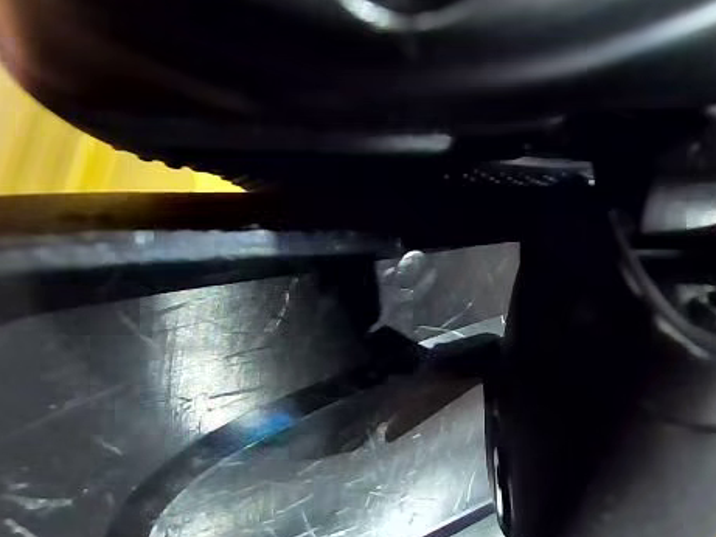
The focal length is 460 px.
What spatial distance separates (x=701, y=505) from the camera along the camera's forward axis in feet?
0.18

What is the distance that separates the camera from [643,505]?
58mm

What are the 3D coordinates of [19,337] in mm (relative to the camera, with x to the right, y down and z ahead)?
(-44, 9, 66)

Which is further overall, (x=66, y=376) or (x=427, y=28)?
(x=66, y=376)

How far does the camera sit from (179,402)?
2.94 inches

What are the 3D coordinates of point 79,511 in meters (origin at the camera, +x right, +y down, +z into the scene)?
(-0.042, 0.037, 0.074)

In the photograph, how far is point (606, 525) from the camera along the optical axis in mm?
62

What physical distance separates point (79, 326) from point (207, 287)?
0.02m

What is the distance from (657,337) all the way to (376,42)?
0.139 feet

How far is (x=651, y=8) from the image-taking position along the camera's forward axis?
0.138ft

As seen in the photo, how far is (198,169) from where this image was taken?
7.3 cm

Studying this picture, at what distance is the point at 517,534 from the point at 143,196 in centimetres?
8.1

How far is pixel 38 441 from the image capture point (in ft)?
0.23

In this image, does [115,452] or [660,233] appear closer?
[660,233]

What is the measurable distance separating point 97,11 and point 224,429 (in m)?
0.06

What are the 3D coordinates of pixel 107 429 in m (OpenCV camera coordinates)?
(-0.036, 0.024, 0.072)

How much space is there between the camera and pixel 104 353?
69mm

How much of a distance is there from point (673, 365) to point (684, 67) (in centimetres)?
3.1

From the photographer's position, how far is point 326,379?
84mm

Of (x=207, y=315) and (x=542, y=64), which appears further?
(x=207, y=315)
